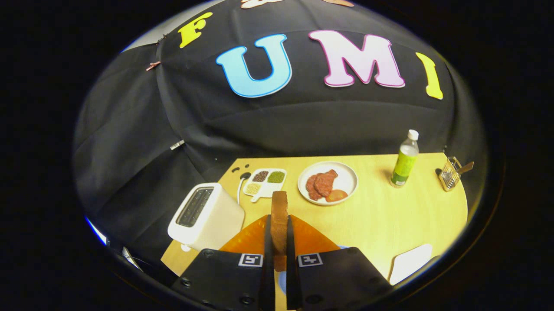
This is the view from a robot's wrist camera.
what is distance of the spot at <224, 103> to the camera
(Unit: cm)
about 62.5 cm
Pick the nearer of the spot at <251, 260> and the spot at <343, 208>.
the spot at <251, 260>
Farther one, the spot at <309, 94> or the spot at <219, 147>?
the spot at <219, 147>
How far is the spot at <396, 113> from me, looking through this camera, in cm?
about 40.9 cm
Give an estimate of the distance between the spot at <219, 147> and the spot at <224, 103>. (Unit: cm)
about 33.4 cm
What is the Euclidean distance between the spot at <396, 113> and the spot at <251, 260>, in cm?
about 67.5 cm
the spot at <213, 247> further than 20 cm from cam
yes
